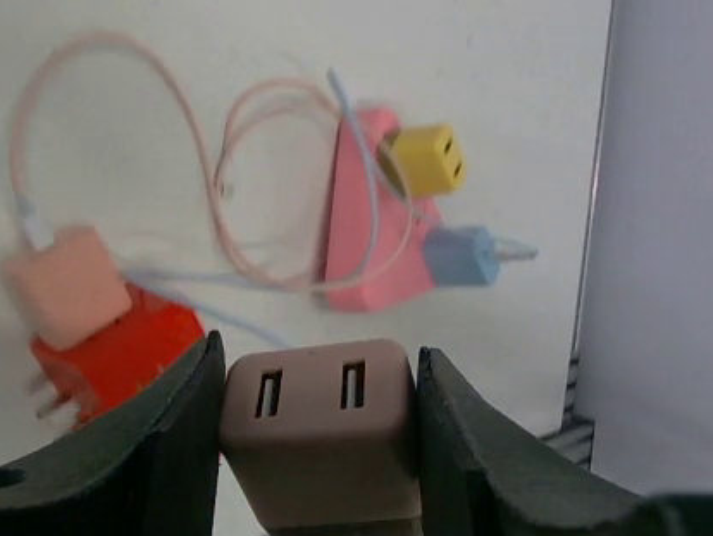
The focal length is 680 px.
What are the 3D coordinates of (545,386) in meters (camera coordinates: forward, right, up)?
(0.744, 0.209, -0.132)

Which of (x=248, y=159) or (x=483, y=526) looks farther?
(x=248, y=159)

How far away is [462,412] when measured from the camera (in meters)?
0.102

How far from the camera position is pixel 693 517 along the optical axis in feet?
0.117

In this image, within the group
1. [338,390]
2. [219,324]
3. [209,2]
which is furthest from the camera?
[219,324]

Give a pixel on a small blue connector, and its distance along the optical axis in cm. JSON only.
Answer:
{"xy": [460, 257], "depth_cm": 47.0}

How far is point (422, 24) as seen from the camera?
0.518 metres

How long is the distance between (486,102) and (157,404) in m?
0.538

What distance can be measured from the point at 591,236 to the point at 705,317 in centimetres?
16.2

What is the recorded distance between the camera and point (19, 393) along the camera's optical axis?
32.2cm

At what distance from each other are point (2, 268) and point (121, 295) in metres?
0.055

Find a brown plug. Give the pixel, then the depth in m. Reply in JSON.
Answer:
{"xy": [324, 438], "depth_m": 0.122}

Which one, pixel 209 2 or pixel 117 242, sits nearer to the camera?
pixel 117 242

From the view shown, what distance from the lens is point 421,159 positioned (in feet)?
1.382

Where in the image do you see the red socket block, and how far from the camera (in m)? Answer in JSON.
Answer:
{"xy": [119, 361], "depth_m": 0.295}

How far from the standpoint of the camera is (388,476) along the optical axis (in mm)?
128

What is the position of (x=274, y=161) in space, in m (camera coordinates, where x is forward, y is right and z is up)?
(0.425, -0.051, 0.067)

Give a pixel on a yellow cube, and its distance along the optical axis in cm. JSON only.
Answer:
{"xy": [426, 159], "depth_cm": 42.0}

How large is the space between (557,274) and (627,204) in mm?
156

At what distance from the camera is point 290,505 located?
13.5 centimetres

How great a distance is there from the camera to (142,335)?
303mm
